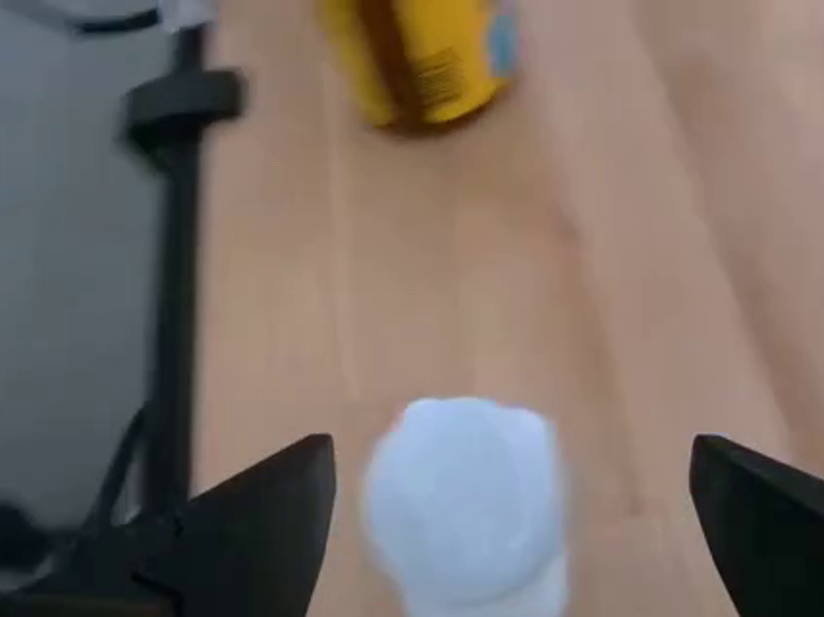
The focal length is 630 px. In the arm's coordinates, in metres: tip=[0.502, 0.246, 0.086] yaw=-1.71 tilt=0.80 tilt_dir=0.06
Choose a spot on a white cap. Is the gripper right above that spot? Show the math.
White cap: at (466, 511)
Spot straight below the gripper: (526, 472)
Gap right in the picture ≈ -0.012 m
Gap up in the picture ≈ -0.008 m
Picture right, in the arm's axes = (cos(yaw), sin(yaw)) = (cos(-1.71), sin(-1.71)) = (-0.139, -0.990)
Picture up, in the arm's axes = (-sin(yaw), cos(yaw)) = (0.990, -0.139)
Move = gap right * picture right + gap up * picture up = -0.012 * (-0.139, -0.990) + (-0.008) * (0.990, -0.139) = (-0.006, 0.013) m
Target = tip + move = (0.502, 0.246) + (-0.006, 0.013) = (0.496, 0.259) m
Length of the move = sqrt((-0.006)^2 + 0.013^2) = 0.014 m
Lined up (within 0.02 m)? 0.014 < 0.02, so yes
